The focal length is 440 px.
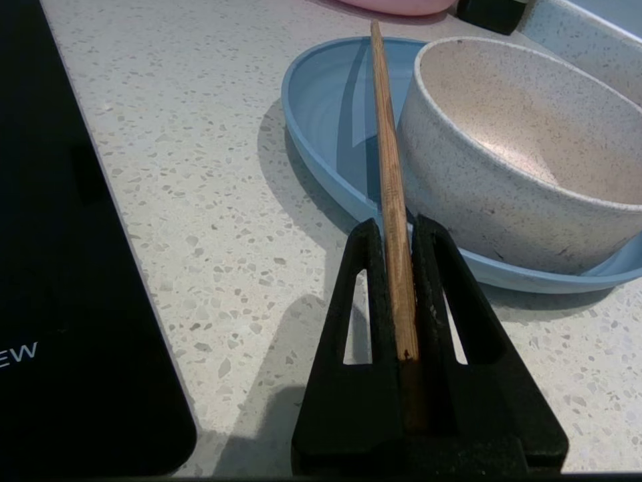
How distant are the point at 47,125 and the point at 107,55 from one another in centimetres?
7.9

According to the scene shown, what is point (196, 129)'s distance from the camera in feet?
0.688

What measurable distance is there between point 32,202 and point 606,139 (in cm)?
23.8

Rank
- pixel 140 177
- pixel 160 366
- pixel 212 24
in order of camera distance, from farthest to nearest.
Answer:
pixel 212 24
pixel 140 177
pixel 160 366

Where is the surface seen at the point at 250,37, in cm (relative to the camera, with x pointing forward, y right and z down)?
(30.2, -4.7, -13.8)

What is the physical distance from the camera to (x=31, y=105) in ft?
0.634

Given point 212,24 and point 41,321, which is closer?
point 41,321

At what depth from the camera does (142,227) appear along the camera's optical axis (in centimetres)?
15.9

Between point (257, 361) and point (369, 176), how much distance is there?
111 millimetres

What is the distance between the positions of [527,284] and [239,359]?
99 mm

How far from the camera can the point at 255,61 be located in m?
0.277

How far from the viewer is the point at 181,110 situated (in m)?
0.220

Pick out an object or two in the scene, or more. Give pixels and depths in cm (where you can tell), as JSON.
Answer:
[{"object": "pale blue plate", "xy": [322, 106], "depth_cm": 23.3}, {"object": "black cooktop", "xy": [15, 235], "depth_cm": 14.3}, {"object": "white bowl", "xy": [483, 194], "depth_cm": 13.9}, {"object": "pink dish", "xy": [395, 5]}]

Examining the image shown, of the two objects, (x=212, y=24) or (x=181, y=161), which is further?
(x=212, y=24)

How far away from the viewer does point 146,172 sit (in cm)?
18.1

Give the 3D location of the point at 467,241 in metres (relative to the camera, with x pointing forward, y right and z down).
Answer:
(0.157, 0.054, 0.000)

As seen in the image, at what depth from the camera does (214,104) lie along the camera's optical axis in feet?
0.752

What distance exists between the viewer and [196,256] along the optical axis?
154 millimetres
